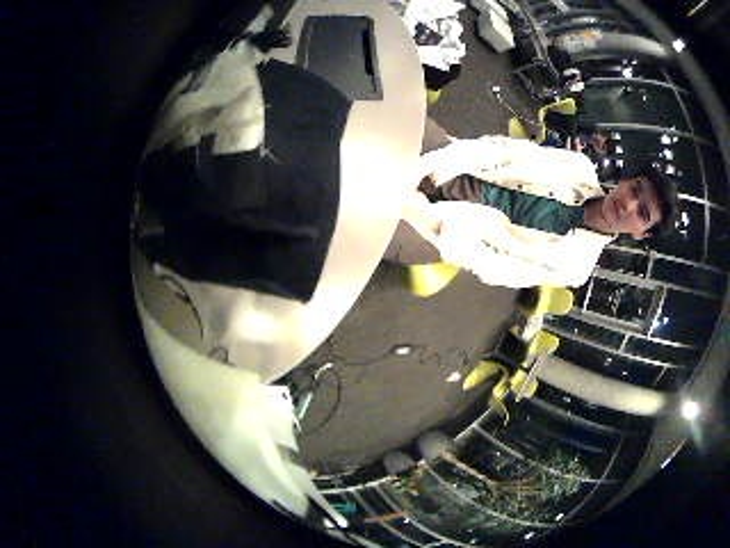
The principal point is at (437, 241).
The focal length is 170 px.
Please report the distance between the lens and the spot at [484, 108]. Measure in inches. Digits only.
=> 57.1
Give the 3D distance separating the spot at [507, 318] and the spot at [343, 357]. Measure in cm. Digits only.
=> 226.1
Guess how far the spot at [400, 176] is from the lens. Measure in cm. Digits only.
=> 25.9
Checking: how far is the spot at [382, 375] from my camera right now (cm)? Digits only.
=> 111.4
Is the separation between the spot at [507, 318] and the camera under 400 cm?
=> yes
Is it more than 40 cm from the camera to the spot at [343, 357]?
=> yes
